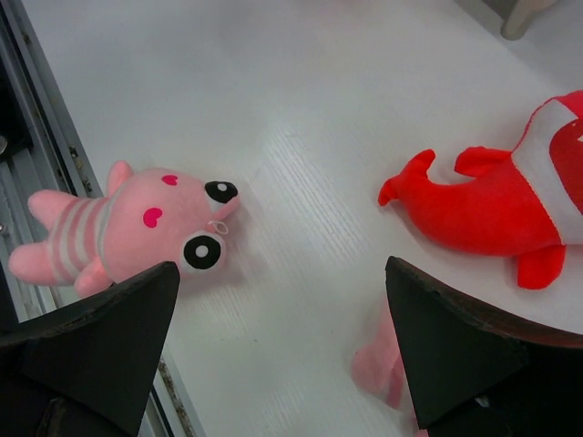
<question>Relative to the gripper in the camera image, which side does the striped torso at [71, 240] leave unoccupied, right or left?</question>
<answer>right</answer>
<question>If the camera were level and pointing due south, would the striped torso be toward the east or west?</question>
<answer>east</answer>
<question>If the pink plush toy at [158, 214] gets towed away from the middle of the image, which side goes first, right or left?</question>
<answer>left</answer>
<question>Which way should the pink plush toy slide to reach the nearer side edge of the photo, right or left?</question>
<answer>left</answer>
